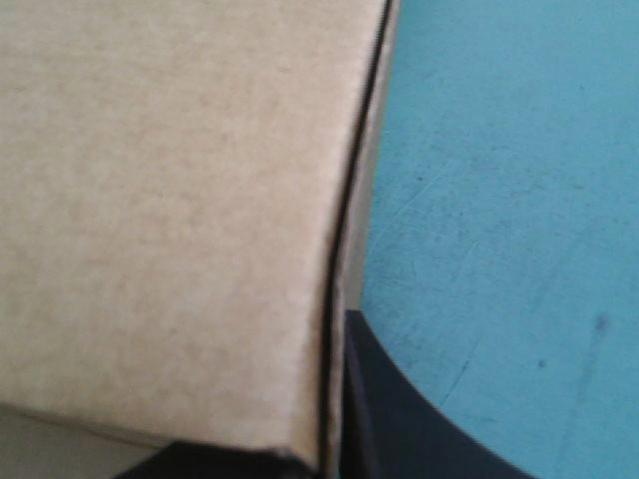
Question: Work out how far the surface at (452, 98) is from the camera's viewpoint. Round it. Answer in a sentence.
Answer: The camera is 31 cm from the surface at (452, 98).

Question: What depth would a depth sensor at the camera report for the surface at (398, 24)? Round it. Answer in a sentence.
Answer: It's roughly 33 cm from the lens.

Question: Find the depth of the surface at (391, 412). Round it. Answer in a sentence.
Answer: The depth is 8 cm.

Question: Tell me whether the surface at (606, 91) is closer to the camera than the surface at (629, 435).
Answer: No.

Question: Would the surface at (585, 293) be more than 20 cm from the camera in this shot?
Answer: Yes.

